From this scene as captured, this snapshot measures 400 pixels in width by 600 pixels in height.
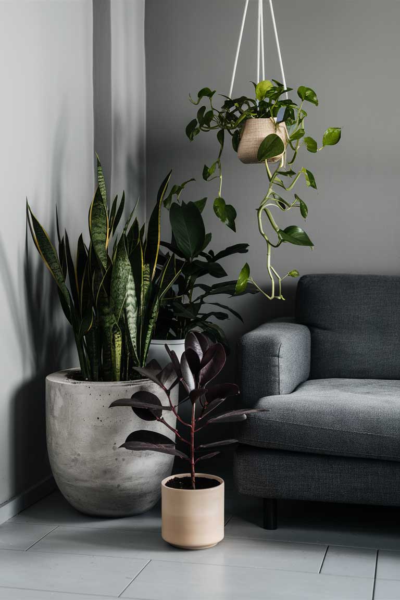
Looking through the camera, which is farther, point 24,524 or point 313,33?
point 313,33

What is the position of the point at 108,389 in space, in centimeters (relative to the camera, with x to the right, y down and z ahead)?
(-31, 30, 222)

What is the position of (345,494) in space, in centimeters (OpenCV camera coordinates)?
(46, 62, 211)

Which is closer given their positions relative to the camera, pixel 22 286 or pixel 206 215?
pixel 22 286

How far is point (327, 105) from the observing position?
311 cm

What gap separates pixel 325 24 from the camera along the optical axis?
3100 mm

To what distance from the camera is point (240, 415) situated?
2129 millimetres

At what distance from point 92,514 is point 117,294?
2.55 ft

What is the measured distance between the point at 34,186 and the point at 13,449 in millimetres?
972

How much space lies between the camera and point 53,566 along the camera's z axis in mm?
1931

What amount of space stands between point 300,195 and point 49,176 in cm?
120

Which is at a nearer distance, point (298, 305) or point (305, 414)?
point (305, 414)

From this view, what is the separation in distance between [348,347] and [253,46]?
1516 mm

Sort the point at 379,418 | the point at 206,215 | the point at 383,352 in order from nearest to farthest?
the point at 379,418 → the point at 383,352 → the point at 206,215

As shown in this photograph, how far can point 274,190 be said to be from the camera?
317 cm

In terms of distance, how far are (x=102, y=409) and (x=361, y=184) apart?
1.67 meters

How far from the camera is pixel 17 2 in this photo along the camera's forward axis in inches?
93.1

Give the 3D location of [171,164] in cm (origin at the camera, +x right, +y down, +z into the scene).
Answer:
(-14, -67, 329)

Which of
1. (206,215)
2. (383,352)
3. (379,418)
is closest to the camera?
(379,418)

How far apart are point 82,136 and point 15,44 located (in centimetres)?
59

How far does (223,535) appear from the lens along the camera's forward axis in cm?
212

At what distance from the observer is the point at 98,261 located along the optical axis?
2.37 metres

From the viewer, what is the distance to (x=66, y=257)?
2.48 m
